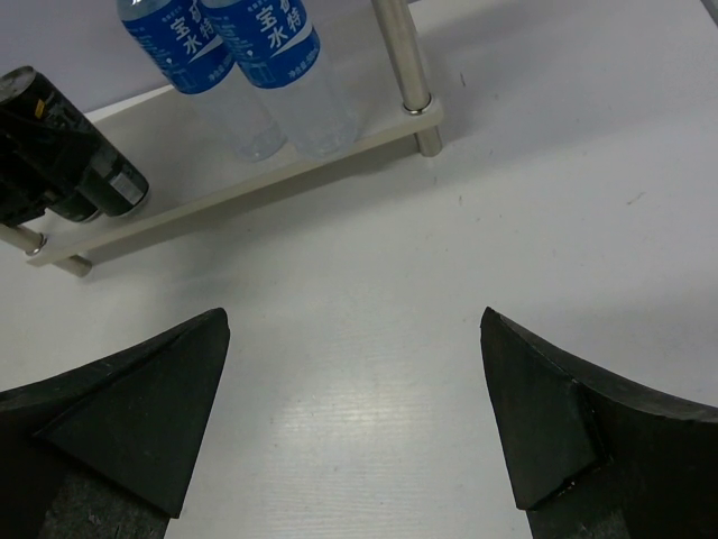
Can you measure the thin shelf leg @ x=404, y=56 to the point at x=432, y=429, in cm? Leave out the unit. Answer: 30.2
Can you measure the point at x=569, y=246 to the point at x=466, y=25, in cm? Leave out the unit. Answer: 32.2
Can you measure the point at x=212, y=48 to the point at x=254, y=137, in cm? Leave out the unit. Answer: 9.3
Can you measure the point at x=348, y=362 to the point at x=457, y=91, in cm? Leave out the unit. Answer: 31.9
